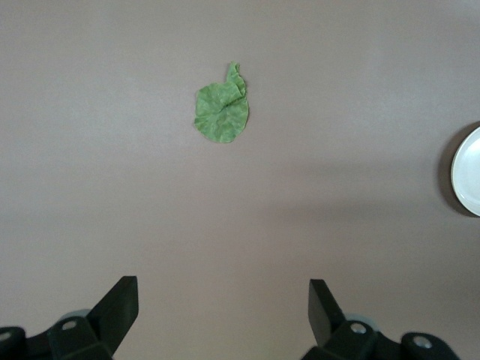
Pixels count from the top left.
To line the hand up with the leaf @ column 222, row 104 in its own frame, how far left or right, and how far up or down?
You'd move 2.8 centimeters to the left and 17.6 centimeters up.

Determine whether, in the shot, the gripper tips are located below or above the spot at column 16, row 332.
In the shot, the gripper tips are above the spot at column 16, row 332.

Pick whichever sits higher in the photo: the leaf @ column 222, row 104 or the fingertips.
In the photo, the leaf @ column 222, row 104 appears higher than the fingertips.

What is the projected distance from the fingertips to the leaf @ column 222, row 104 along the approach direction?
40.2 centimeters ahead.

